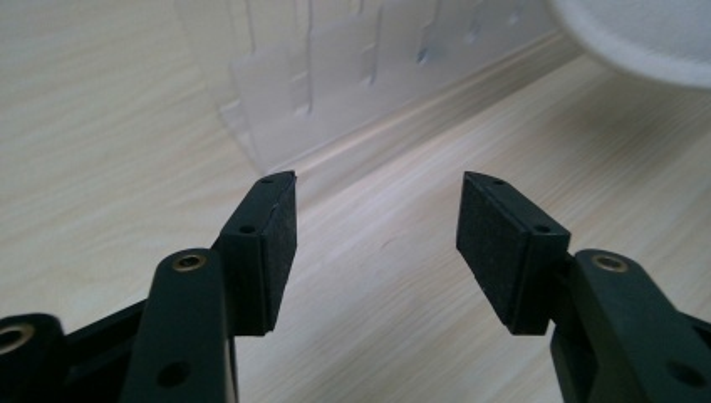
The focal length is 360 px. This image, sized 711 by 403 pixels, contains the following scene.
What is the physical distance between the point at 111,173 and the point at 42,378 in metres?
0.175

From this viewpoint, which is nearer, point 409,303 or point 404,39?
point 409,303

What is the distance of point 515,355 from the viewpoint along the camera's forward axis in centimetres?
14.2

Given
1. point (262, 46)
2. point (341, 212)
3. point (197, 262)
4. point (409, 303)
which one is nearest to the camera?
point (197, 262)

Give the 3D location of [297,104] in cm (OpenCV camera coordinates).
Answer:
(-2.7, -4.6, 17.4)

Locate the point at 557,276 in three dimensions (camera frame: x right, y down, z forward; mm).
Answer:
(43, 16, 76)

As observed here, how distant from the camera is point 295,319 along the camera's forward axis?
5.93 inches

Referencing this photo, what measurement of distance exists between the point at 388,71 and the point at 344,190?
0.068 metres

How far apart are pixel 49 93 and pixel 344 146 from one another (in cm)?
20.4

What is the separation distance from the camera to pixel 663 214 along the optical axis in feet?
0.592

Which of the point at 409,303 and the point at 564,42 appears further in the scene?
the point at 564,42

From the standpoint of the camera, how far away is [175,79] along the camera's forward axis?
0.812 ft

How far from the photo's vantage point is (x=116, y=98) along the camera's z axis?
237mm

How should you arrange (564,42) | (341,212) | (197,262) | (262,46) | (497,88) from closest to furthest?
1. (197,262)
2. (341,212)
3. (262,46)
4. (497,88)
5. (564,42)

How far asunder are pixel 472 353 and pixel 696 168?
0.561 ft

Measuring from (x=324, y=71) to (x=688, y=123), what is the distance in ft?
0.730

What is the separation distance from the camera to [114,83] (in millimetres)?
246

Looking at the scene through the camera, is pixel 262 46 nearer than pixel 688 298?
No

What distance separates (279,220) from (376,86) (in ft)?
0.439

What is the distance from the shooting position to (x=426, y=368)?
139 mm

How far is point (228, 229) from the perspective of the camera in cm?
7.6

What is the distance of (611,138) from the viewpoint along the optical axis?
0.212 metres

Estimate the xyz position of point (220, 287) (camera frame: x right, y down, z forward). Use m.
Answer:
(-0.024, 0.015, 0.064)
